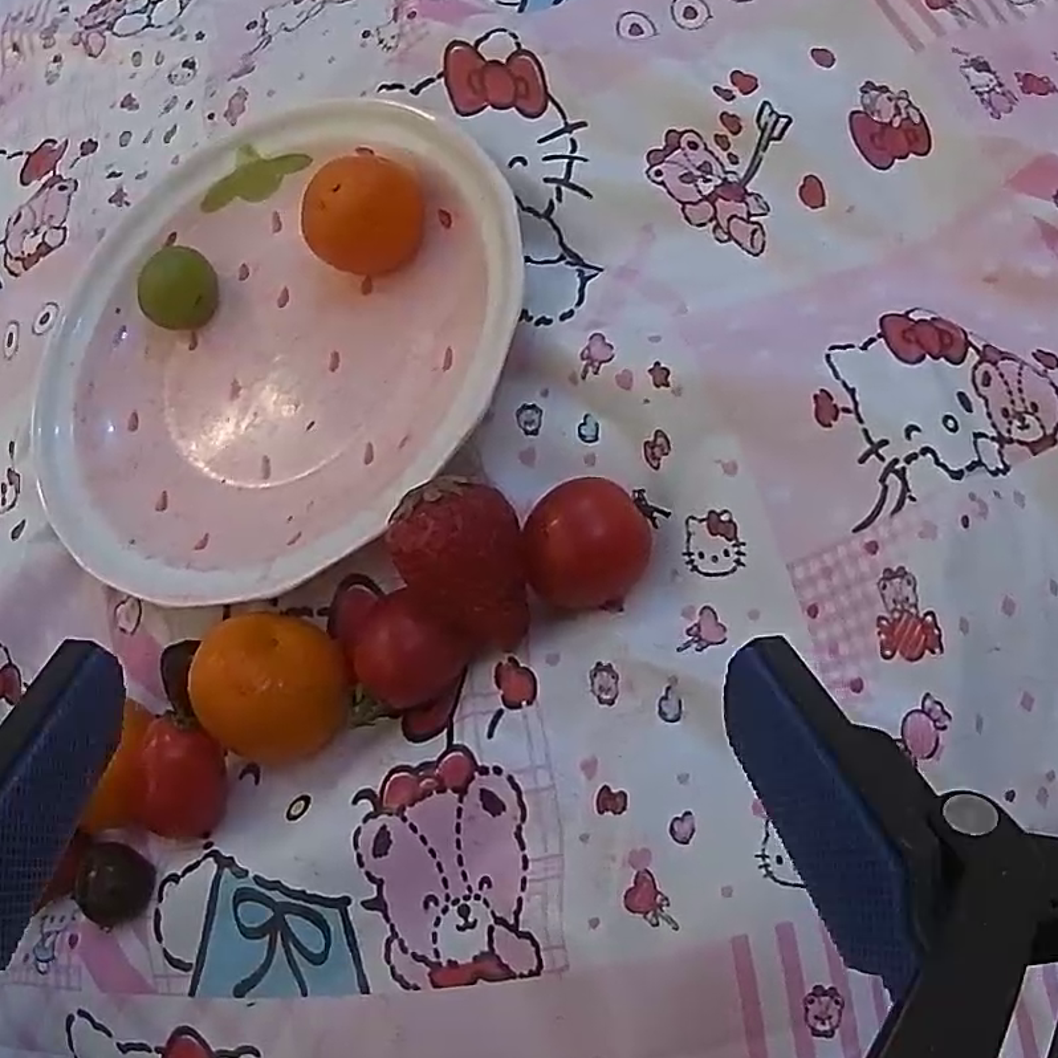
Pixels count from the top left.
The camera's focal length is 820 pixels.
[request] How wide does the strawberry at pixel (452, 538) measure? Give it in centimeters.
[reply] 4.0cm
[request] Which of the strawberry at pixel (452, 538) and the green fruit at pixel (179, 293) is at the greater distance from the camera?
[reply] The green fruit
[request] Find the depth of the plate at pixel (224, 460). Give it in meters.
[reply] 0.283m
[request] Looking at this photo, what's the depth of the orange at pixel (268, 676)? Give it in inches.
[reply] 8.0in
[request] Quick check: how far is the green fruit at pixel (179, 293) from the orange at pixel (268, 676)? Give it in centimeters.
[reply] 16.1cm
